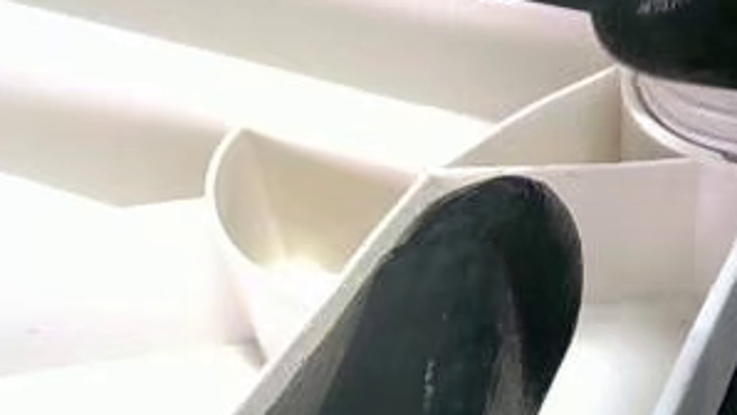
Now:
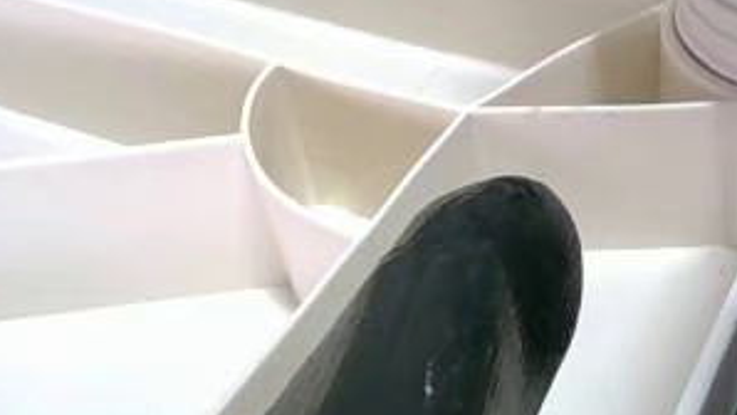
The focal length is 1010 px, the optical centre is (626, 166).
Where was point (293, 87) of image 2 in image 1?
[258, 149]
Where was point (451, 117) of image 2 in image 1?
[413, 178]
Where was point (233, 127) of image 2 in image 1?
[197, 190]
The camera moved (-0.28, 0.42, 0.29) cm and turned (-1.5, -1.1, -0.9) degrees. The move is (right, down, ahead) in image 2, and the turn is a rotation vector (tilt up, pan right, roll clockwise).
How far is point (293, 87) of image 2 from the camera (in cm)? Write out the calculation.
Same point in image 1: (258, 149)
Lens distortion: small
With the camera's turn undone = (258, 149) rotated by (1.5, 1.1, 0.9) degrees = (280, 117)
Parallax in y = 117 - 87 = 30 px
Pixels from centre = 117 - 166 = -49 px
Depth = (focal length * move down - pixels from centre * move ahead) / parallax = (1010 * 0.42 - (-49) * 0.29) / 30 = (424.2 - (-14.21)) / 30 = 438.41 / 30 = 14.6 cm
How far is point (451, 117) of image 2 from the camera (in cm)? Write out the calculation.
Same point in image 1: (413, 178)
Lens distortion: small
With the camera's turn undone = (413, 178) rotated by (1.5, 1.1, 0.9) degrees = (433, 148)
Parallax in y = 148 - 117 = 31 px
Pixels from centre = 148 - 166 = -18 px
Depth = (focal length * move down - pixels from centre * move ahead) / parallax = (1010 * 0.42 - (-18) * 0.29) / 31 = (424.2 - (-5.22)) / 31 = 429.42 / 31 = 13.9 cm
